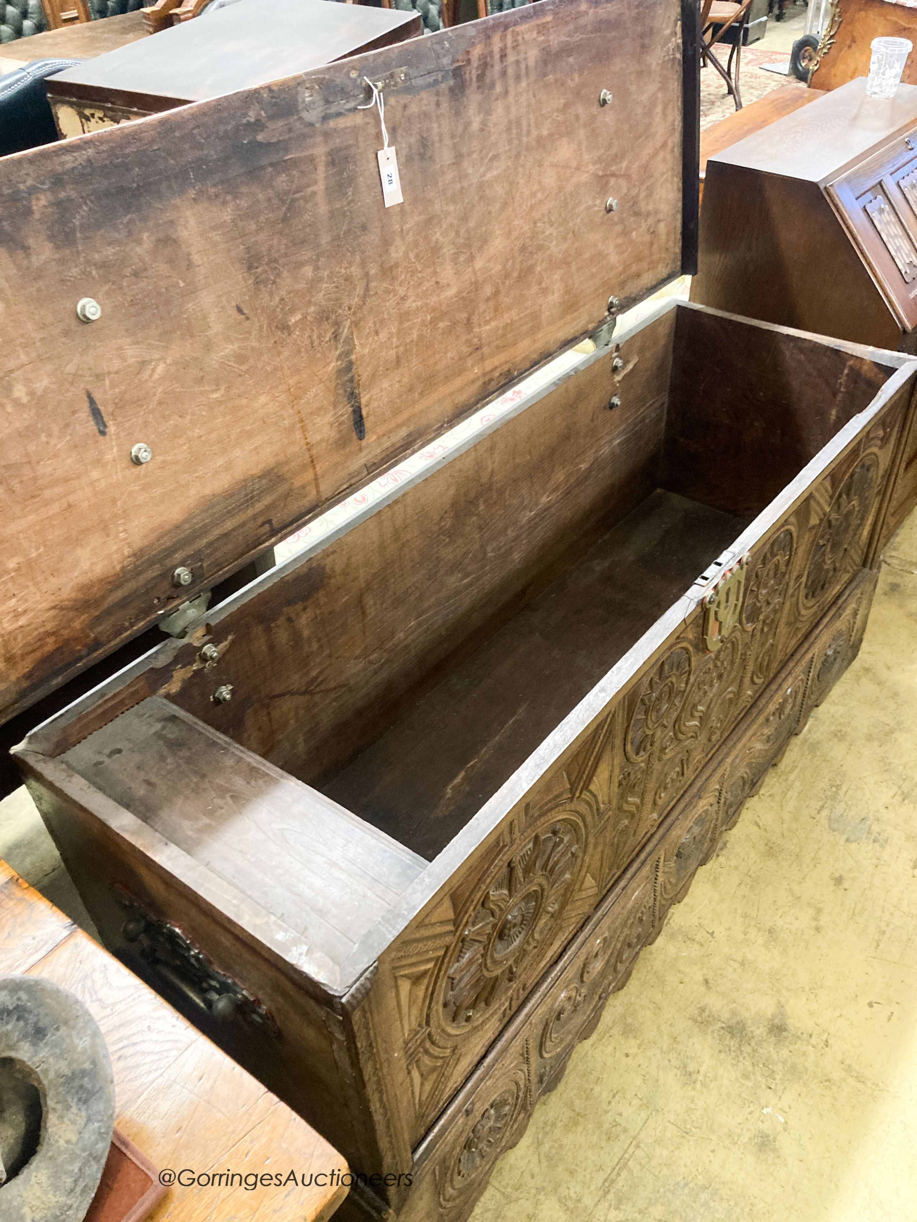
* **the string tie on tag seen at <381, 108> major axis length (metres):** 0.08
